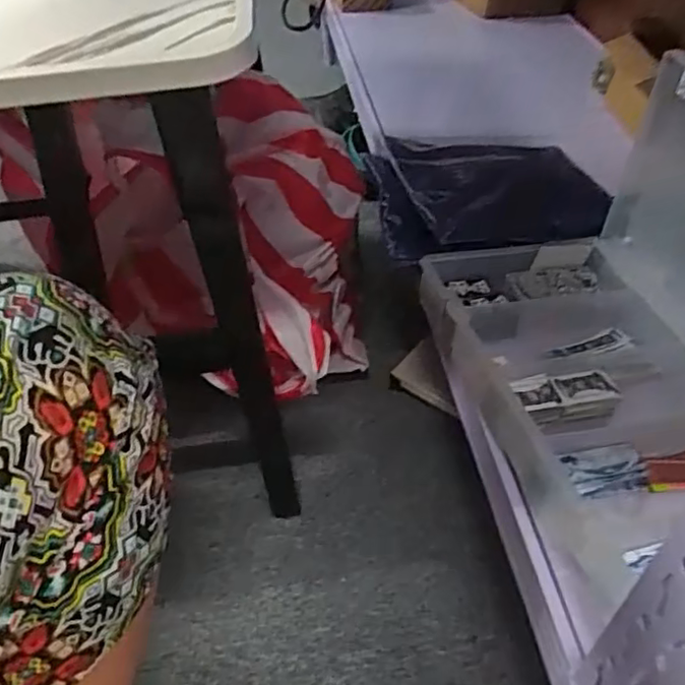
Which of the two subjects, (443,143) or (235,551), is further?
(443,143)

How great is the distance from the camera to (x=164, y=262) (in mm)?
658

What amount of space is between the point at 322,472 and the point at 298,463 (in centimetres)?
3.1

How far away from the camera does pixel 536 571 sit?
0.47 metres

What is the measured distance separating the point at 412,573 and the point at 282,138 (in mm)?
474

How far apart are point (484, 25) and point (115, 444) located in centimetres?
103.3

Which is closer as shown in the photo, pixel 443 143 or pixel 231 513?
pixel 231 513

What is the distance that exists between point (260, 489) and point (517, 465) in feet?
1.08

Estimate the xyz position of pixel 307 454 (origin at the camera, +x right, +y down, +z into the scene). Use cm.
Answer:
(-4.1, 13.2, 74.8)

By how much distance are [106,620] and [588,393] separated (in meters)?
0.39

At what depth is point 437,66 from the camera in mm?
1105

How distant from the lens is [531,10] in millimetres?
1193

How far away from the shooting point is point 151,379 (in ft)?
1.25

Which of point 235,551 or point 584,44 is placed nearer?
point 235,551

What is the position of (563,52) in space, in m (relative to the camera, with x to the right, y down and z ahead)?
(0.352, -0.461, 1.008)

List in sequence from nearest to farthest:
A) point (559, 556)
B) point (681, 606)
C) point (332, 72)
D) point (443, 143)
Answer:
1. point (681, 606)
2. point (559, 556)
3. point (443, 143)
4. point (332, 72)

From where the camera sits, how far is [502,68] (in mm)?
1063

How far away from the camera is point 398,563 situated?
64.5cm

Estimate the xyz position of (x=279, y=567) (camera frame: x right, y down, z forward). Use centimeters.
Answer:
(-6.4, 23.1, 65.2)

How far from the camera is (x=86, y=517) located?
1.098ft

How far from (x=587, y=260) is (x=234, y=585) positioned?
48.4 centimetres

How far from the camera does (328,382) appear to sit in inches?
32.04

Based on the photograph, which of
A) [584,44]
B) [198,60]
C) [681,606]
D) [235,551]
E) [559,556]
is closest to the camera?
[681,606]
